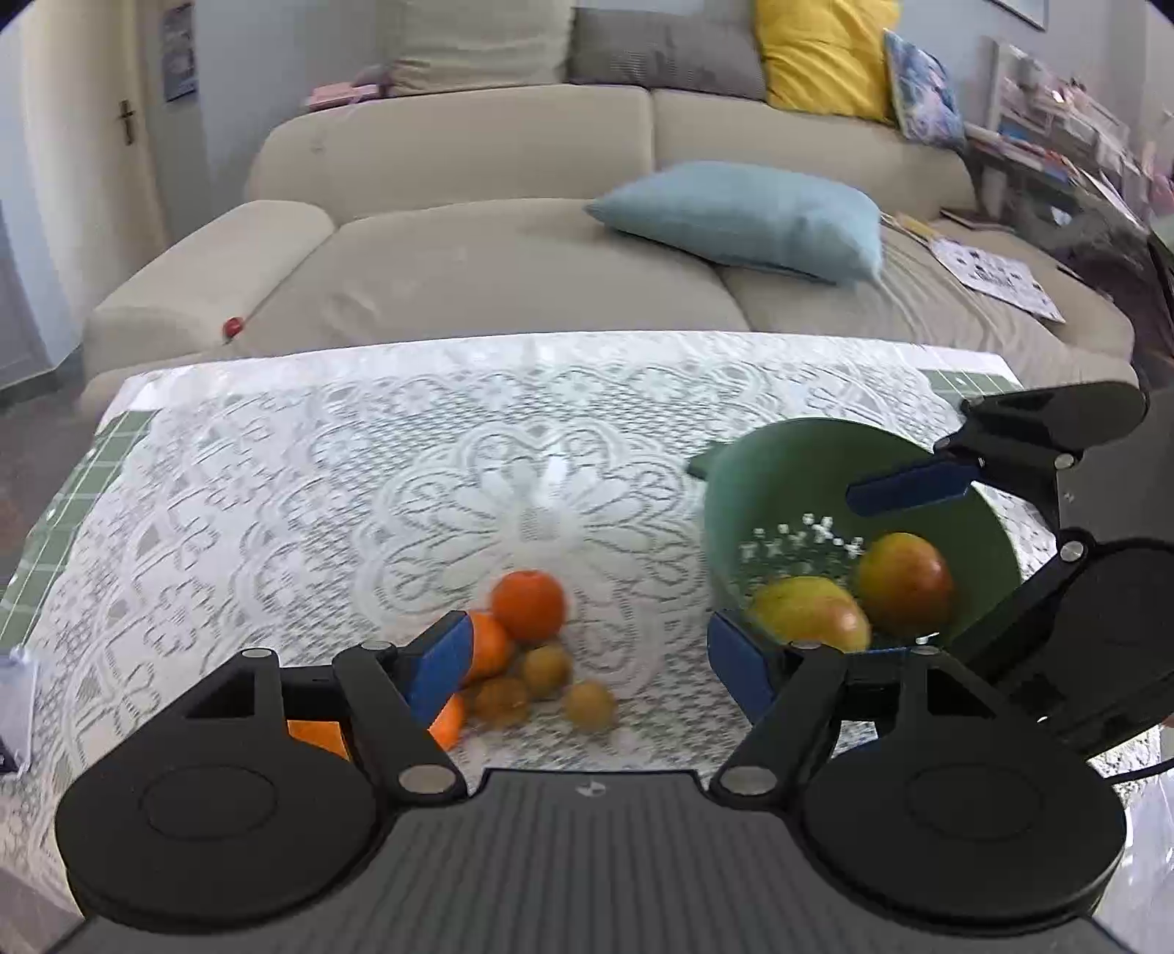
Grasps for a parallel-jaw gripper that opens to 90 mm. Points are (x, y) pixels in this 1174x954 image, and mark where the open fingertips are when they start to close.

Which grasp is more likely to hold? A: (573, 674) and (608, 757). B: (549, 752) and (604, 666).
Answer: B

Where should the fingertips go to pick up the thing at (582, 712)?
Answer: [[565, 751], [614, 679]]

